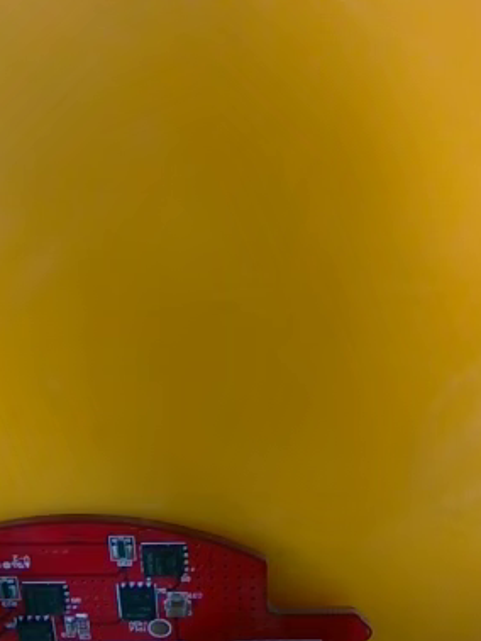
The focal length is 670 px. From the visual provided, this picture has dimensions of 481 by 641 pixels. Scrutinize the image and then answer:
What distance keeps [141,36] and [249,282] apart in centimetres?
2.8

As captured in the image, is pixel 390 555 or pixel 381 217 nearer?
pixel 381 217

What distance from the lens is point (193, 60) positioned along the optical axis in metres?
0.07

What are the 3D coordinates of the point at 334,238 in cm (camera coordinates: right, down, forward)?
(1.1, -0.9, 7.6)

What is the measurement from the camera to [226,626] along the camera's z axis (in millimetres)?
97

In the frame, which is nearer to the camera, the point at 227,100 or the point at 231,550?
the point at 227,100

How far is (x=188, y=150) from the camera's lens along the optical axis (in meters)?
0.07

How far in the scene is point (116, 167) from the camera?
2.86 inches

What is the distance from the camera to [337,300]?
0.259 feet

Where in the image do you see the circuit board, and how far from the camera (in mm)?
(90,602), 96 mm

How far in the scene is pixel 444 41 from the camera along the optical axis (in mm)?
67

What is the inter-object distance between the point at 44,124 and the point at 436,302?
0.156 ft

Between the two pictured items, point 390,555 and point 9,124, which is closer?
point 9,124

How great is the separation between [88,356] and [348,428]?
34 millimetres

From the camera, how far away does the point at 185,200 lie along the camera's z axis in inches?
2.92

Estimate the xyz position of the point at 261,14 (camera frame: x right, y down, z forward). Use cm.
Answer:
(0.2, -3.0, 6.7)

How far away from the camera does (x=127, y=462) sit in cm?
9.0

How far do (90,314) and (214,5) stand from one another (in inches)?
1.42
